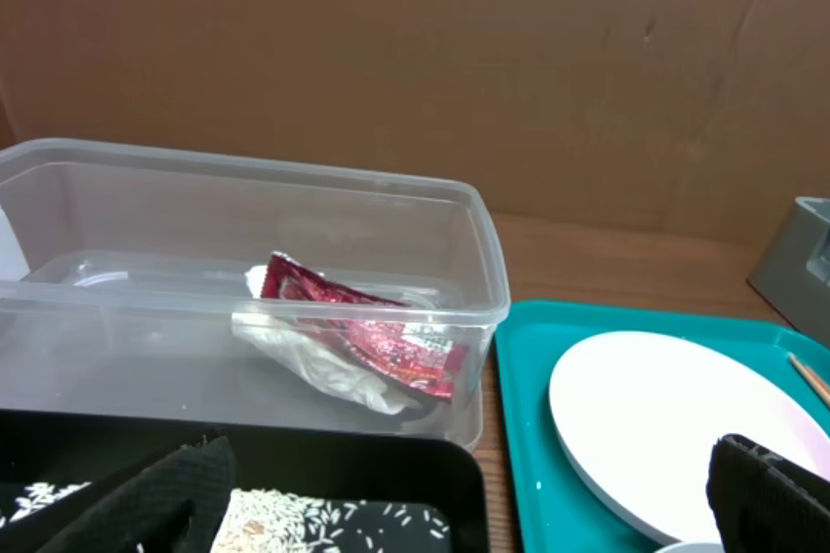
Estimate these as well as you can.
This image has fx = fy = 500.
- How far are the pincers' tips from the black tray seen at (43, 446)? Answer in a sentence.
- Distance from the claw tips to the black tray seen at (43, 446) is estimated at 25.0 centimeters.
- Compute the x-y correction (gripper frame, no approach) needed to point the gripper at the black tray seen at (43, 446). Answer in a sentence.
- The in-plane displacement from the gripper axis to the black tray seen at (43, 446) amounts to 20.3 centimeters to the left and 10.2 centimeters down.
